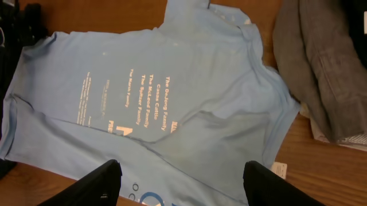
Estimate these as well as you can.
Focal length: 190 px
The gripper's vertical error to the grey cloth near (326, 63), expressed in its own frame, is two centimetres up.
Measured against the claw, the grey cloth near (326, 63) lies right.
